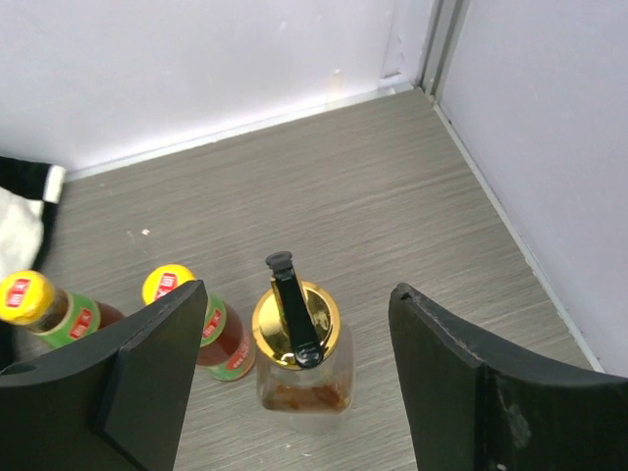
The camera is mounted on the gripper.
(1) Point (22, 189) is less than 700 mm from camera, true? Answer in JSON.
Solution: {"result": true}
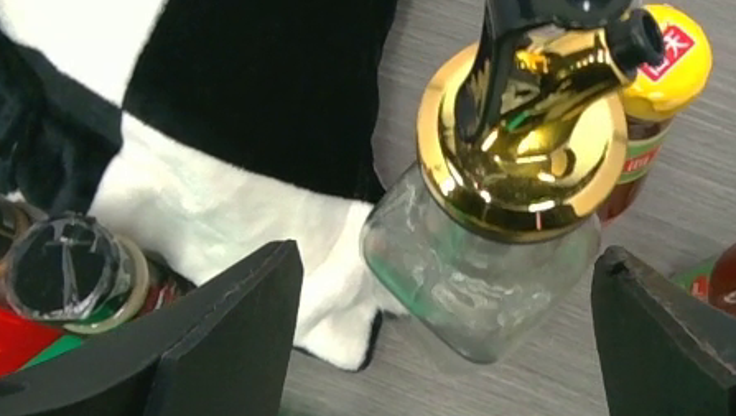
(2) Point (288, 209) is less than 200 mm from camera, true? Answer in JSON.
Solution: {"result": false}
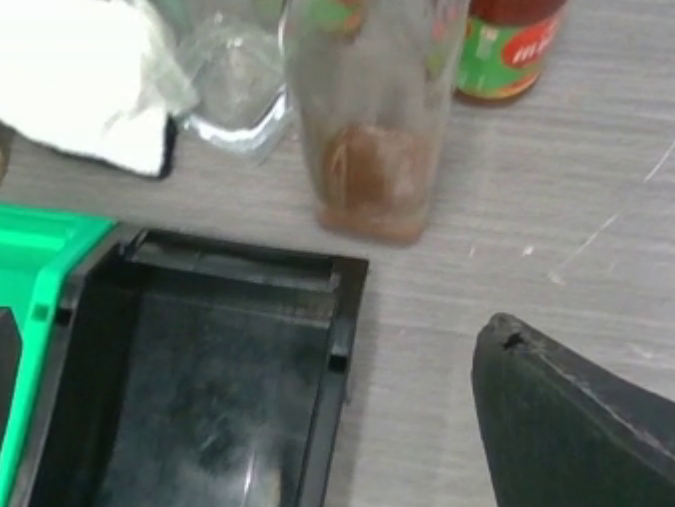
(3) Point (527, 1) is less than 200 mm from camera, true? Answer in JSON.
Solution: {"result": false}
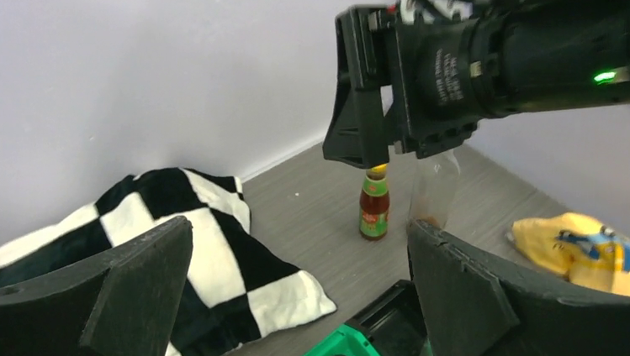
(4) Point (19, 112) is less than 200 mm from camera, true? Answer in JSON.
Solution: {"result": false}
